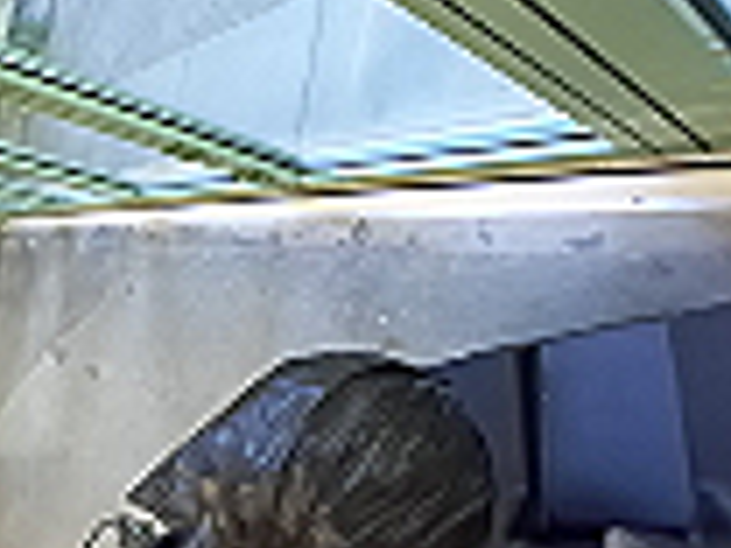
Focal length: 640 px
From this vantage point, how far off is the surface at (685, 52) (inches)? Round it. That's 27 in.
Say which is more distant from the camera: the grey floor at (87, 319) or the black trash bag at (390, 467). The grey floor is farther.
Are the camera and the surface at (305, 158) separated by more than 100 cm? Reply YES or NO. YES.
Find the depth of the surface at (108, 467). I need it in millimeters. Somewhere near 2261 mm.
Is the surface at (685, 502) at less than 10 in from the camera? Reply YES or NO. NO.
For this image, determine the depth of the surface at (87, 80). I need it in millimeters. About 1198 mm.
